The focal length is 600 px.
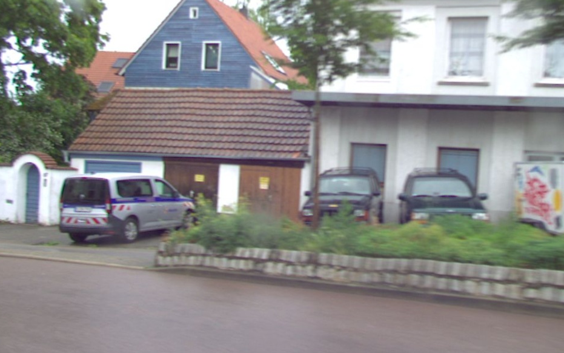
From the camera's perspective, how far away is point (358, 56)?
933 cm

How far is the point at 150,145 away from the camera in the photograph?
20.6m

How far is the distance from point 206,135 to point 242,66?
13.2m

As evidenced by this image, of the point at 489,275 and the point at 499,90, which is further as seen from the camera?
the point at 499,90

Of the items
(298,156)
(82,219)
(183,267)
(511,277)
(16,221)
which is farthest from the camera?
(16,221)

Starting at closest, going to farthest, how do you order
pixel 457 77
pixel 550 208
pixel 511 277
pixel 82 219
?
pixel 511 277, pixel 550 208, pixel 82 219, pixel 457 77

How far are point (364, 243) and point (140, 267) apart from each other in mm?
4102

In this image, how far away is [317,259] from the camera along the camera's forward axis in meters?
8.23

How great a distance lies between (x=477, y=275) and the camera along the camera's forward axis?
6818 mm

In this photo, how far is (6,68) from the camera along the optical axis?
25.3 metres

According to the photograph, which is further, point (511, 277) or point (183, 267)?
point (183, 267)

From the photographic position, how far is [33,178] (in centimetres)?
2122

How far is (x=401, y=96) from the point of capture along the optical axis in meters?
16.1

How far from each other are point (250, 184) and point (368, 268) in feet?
37.8

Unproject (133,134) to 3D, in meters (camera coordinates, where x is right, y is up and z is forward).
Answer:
(-5.10, 1.40, 21.36)

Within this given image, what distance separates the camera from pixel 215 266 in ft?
30.5

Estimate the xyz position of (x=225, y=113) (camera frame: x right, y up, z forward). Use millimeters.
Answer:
(-1921, 2098, 21127)

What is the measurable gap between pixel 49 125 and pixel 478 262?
1056 inches

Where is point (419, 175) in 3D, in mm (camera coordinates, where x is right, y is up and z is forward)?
(3962, 22, 17076)

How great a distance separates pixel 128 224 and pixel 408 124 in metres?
8.13

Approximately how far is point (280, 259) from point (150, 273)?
2.32 meters

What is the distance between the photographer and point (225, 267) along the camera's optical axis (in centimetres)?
915

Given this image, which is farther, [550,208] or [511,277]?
[550,208]
